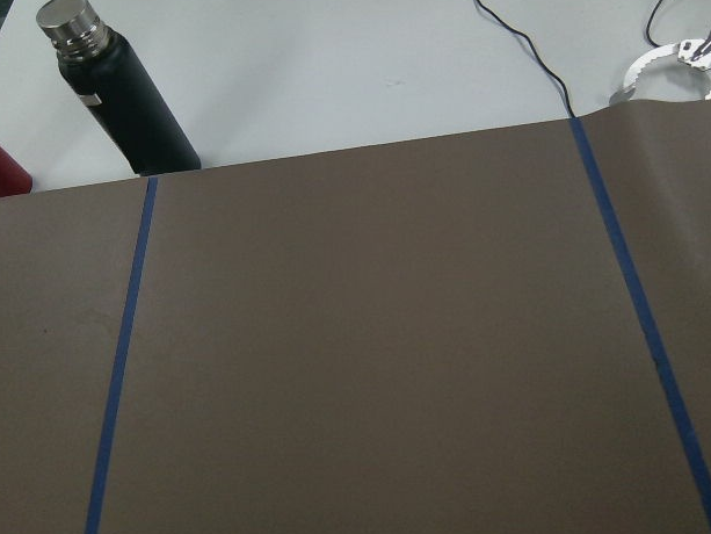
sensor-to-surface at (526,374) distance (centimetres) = 38.0
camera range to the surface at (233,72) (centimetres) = 75.8
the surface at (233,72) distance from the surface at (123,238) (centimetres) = 35.8
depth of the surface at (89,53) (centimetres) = 50.4
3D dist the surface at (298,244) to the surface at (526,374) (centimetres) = 21.3
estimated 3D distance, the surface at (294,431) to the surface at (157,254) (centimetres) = 21.0
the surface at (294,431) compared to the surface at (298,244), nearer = surface at (294,431)
